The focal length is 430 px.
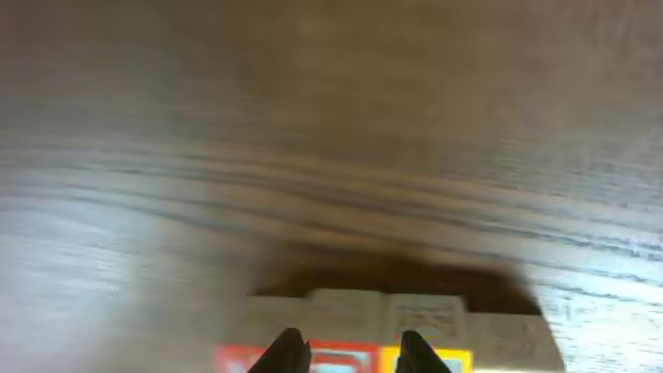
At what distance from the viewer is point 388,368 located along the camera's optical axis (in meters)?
0.143

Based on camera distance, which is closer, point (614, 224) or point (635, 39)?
point (635, 39)

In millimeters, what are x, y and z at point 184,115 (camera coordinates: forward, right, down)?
(160, -54, -26)

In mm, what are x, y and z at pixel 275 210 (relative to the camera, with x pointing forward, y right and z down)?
(168, -21, 10)

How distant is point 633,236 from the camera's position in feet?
0.477

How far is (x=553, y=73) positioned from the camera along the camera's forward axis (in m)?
0.131

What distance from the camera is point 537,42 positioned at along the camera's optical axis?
0.424 ft

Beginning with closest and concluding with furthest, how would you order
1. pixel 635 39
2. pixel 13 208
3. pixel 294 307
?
pixel 635 39
pixel 294 307
pixel 13 208

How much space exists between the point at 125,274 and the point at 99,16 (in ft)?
0.354

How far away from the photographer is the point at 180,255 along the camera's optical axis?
18.5 centimetres

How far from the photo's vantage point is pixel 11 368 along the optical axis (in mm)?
234

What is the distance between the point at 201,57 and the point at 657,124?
0.151 metres

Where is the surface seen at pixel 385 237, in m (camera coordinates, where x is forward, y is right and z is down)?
(0.164, 0.021, 0.019)

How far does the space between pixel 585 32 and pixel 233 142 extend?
0.121 m

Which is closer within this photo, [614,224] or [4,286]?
[614,224]

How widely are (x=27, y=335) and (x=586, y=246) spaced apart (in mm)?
263

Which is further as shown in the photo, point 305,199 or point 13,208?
point 13,208

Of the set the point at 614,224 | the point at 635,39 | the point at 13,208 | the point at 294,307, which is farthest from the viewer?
the point at 13,208

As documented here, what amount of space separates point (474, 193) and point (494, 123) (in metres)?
0.026

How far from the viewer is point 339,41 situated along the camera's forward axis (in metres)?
0.140

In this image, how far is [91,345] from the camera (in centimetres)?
21.6

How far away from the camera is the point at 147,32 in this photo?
0.151 meters

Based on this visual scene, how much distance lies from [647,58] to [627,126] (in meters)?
0.021
